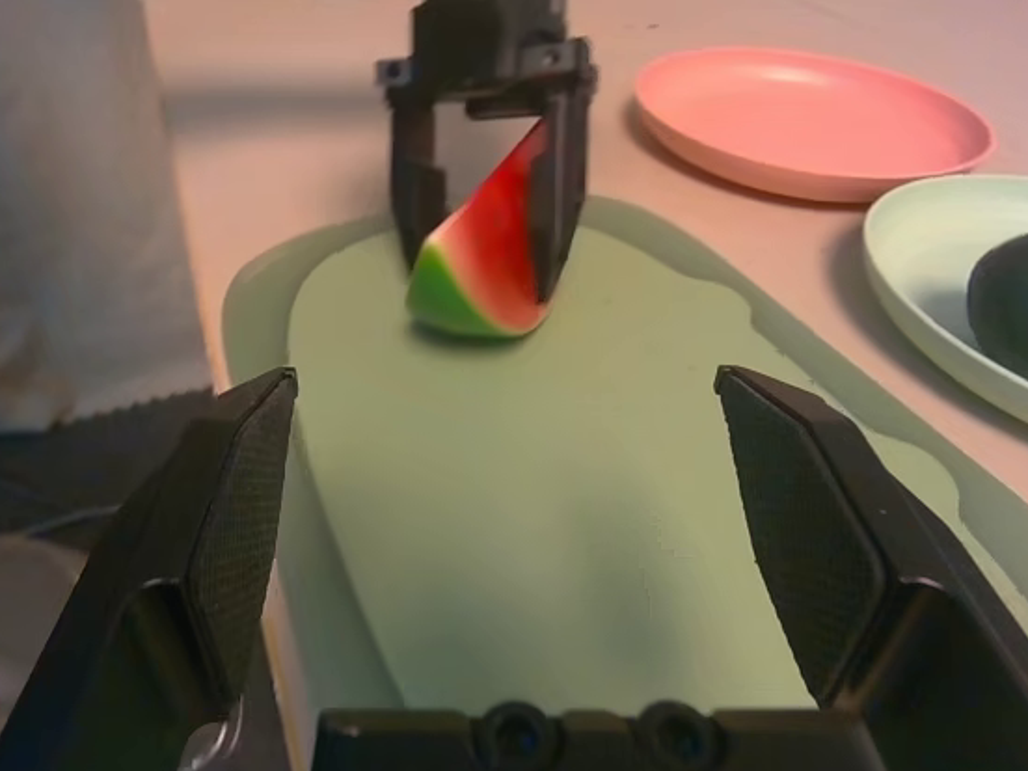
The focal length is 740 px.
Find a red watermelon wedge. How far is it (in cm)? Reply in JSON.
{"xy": [470, 289], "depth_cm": 25.8}
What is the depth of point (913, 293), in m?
0.301
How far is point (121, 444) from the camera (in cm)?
111.6
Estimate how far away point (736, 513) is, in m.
0.225
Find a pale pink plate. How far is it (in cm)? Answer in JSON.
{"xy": [801, 125], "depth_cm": 43.2}
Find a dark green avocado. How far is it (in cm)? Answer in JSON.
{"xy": [1012, 276], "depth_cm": 24.5}
